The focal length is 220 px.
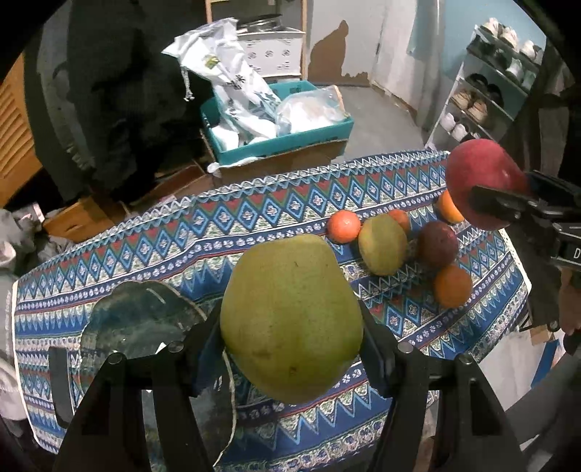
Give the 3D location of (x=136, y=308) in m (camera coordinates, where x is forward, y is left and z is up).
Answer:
(0.222, 0.190, -0.079)

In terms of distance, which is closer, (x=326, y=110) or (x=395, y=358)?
(x=395, y=358)

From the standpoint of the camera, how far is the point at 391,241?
25.4 cm

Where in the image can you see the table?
(152,239)

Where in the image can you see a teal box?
[279,134]

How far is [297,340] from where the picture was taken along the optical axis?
0.07 m

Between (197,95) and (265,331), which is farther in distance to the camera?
(197,95)

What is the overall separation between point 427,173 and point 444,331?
1.037 ft

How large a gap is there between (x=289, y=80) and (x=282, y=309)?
0.76m

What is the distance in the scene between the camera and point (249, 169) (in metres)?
0.47

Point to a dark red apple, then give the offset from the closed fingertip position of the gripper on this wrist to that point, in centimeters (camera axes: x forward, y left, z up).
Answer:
(437, 243), offset (13.5, -21.0, 3.6)

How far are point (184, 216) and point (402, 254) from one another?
0.31 m

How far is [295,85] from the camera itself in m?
0.57

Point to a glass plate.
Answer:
[137, 323]

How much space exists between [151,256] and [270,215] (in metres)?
0.19

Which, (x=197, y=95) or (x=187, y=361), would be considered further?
(x=197, y=95)

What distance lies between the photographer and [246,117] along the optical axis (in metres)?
0.45

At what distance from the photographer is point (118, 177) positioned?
394mm

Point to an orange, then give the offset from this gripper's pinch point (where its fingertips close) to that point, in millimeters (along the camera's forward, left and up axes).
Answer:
(452, 285), offset (107, -221, -20)

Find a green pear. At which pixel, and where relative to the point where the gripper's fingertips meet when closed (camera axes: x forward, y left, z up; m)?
[290,315], offset (-0.062, -0.001, 0.012)

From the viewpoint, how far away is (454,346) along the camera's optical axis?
222 mm

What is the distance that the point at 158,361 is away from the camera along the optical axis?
61mm

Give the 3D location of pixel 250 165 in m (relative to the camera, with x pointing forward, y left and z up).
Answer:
(0.461, 0.085, 0.173)
